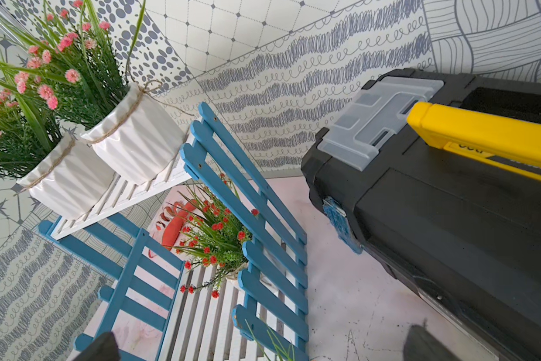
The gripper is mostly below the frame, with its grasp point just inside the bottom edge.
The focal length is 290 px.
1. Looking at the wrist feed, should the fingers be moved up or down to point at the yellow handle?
up
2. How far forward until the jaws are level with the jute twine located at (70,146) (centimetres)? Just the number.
30.0
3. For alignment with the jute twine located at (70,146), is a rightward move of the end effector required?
No
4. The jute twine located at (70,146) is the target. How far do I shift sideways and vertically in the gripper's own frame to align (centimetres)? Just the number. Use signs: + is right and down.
(-25.1, 5.0)
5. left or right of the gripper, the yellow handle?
right
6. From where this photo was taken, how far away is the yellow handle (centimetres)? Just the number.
18.3
